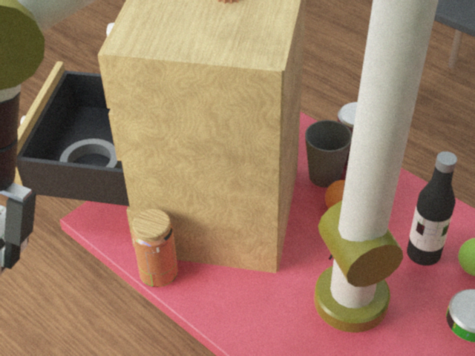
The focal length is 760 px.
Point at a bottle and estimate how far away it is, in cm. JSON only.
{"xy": [433, 213], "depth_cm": 122.1}
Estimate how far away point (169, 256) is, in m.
1.248
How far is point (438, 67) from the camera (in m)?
2.700
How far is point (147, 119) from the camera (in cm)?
110.8
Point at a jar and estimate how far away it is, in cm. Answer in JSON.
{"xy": [154, 248], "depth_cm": 121.4}
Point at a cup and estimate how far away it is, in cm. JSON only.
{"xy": [324, 161], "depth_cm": 139.0}
